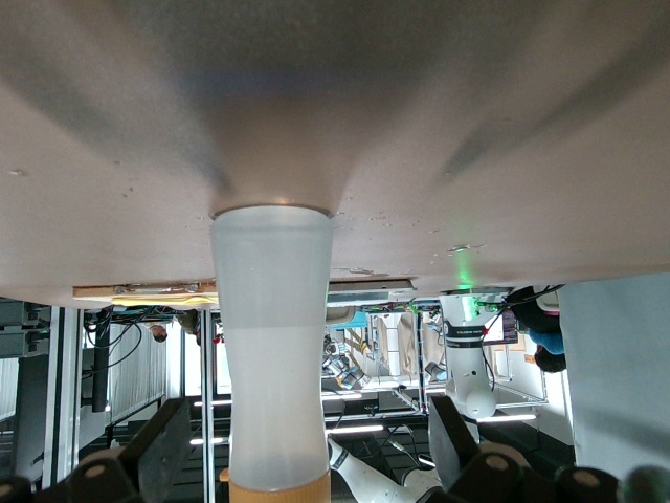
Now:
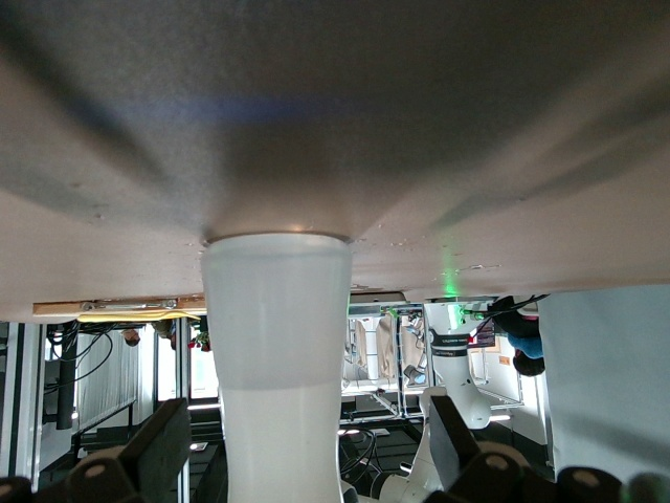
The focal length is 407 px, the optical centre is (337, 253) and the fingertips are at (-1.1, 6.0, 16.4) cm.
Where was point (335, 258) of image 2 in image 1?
[317, 231]
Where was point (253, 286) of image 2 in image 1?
[249, 259]
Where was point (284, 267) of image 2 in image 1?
[273, 240]
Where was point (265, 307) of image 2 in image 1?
[259, 280]
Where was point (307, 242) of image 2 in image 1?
[291, 214]
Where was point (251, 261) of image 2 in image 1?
[246, 233]
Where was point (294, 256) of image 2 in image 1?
[281, 228]
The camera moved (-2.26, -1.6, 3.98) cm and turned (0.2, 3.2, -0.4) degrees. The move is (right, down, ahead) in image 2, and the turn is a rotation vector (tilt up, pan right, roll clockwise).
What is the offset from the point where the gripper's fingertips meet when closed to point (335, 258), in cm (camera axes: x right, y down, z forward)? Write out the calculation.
In image 1: (317, 231)
Lens distortion: small
Without the rotation = (317, 231) rotated by (-0.2, -3.2, 0.4) degrees = (294, 232)
Shift in x = 294 - 335 = -41 px
Pixels from centre = 294 - 337 = -43 px
Depth = (focal length * move right - pixels from centre * move ahead) / shift = (407 * (-2.26) - (-43) * 3.98) / (-41) = (-919.82 - (-171.14)) / (-41) = -748.68 / (-41) = 18.3 cm
Right of the camera = (x - centre x) * depth / focal length = (335 - 337) * 18.3 / 407 = -0.1 cm
Down from the camera = (y - centre y) * depth / focal length = (258 - 253) * 18.3 / 407 = 0.2 cm
From the fingertips = (right, down, depth) - fingertips = (-0.1, 0.2, 18.3) - (-1.1, 6.0, 16.4) = (1.0, -5.8, 1.9) cm
Between the fingers? no
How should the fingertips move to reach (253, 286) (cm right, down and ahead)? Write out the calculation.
In image 1: (249, 259)
Lens distortion: small
Without the rotation = (249, 259) rotated by (-0.2, -3.2, 0.4) degrees = (225, 260)
Shift in x = 225 - 253 = -28 px
Pixels from centre = 225 - 337 = -112 px
Depth = (focal length * move right - pixels from centre * move ahead) / shift = (407 * (-2.26) - (-112) * 3.98) / (-28) = (-919.82 - (-445.76)) / (-28) = -474.06 / (-28) = 16.9 cm
Right of the camera = (x - centre x) * depth / focal length = (253 - 337) * 16.9 / 407 = -3.5 cm
Down from the camera = (y - centre y) * depth / focal length = (286 - 253) * 16.9 / 407 = 1.4 cm
From the fingertips = (right, down, depth) - fingertips = (-3.5, 1.4, 16.9) - (-1.1, 6.0, 16.4) = (-2.4, -4.6, 0.5) cm
Between the fingers? no
